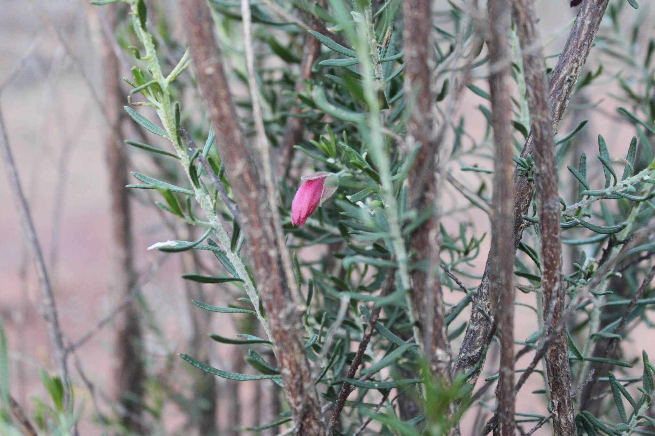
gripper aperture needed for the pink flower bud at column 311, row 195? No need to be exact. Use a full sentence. The span of the pink flower bud at column 311, row 195 from edge to edge is 9 mm.
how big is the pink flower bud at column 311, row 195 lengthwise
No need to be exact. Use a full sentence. Judging from the image, the pink flower bud at column 311, row 195 is about 20 mm long.
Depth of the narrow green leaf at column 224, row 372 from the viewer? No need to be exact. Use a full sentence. From where the picture was taken, the narrow green leaf at column 224, row 372 is about 180 mm away.
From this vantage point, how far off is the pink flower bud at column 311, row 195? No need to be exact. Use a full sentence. The range from the camera to the pink flower bud at column 311, row 195 is 195 mm.
